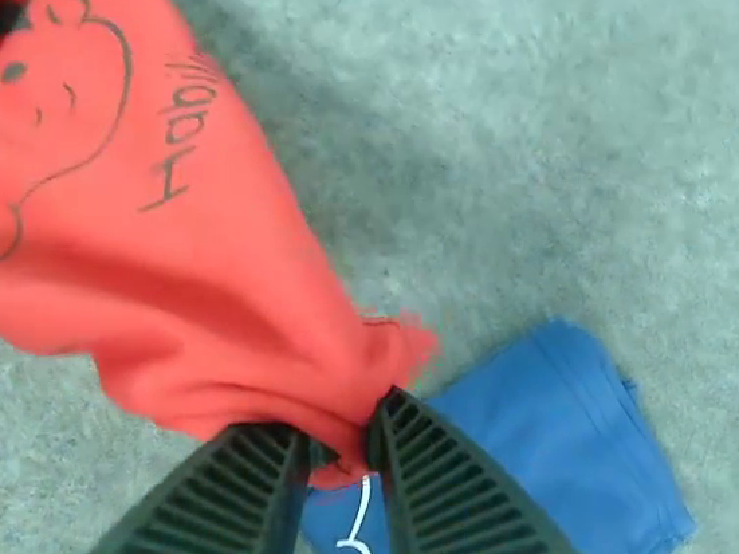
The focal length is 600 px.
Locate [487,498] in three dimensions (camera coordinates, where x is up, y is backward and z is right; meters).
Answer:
(-0.035, -0.093, 0.018)

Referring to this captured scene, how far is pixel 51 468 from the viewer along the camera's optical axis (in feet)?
0.861

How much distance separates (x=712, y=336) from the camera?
1.101 ft

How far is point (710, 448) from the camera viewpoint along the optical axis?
0.338m

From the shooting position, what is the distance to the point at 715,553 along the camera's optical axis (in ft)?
1.120

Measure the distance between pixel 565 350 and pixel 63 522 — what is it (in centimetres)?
23.6

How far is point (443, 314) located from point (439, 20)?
0.468 ft

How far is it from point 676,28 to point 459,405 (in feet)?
0.771

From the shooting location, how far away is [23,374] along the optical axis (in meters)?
0.259

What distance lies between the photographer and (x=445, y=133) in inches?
11.67

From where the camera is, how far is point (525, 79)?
306 millimetres

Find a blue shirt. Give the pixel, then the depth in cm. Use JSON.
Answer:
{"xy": [553, 432], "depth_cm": 28.6}

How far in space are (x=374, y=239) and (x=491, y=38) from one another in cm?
11.6

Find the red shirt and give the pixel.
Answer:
(152,264)

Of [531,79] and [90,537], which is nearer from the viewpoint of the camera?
[90,537]

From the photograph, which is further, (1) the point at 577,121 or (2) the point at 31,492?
(1) the point at 577,121

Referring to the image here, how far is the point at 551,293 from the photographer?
1.027 feet

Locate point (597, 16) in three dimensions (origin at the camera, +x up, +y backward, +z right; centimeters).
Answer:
(13.5, -31.4, 11.8)

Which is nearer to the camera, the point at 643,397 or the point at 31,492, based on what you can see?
the point at 31,492
